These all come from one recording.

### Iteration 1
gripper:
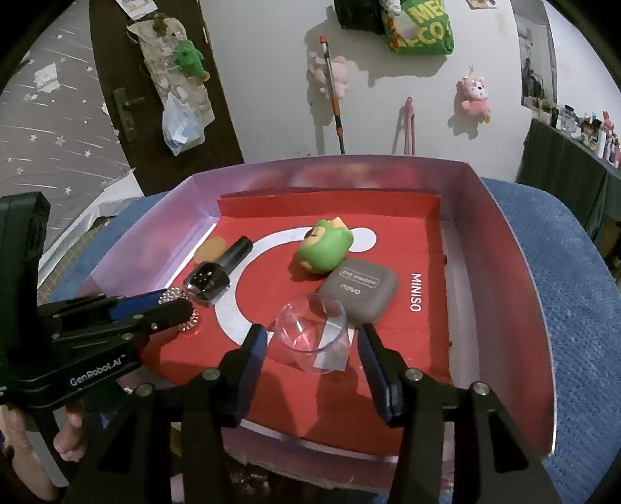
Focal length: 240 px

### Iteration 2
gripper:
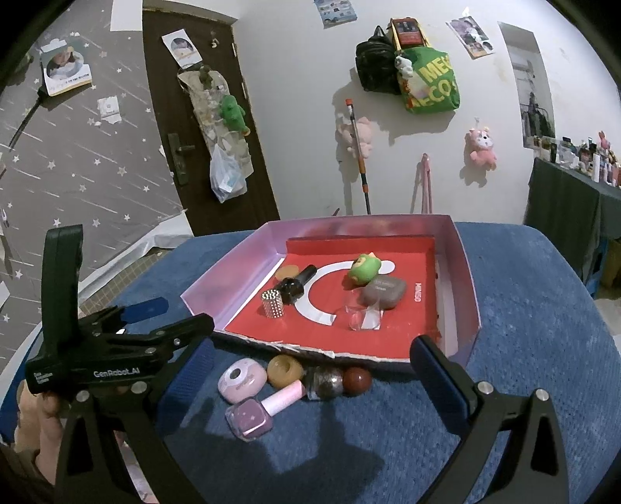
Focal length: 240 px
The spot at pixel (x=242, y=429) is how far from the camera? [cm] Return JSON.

{"value_cm": 16.3}

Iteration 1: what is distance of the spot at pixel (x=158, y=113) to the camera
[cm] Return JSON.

{"value_cm": 72.5}

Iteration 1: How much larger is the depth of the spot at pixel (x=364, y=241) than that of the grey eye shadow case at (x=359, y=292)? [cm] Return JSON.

{"value_cm": 5.7}

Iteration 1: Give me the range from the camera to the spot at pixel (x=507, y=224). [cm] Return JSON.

{"value_cm": 10.1}

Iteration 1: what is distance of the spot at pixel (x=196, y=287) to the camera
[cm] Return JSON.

{"value_cm": 18.3}

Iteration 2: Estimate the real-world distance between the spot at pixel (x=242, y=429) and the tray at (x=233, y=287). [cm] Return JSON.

{"value_cm": 22.9}

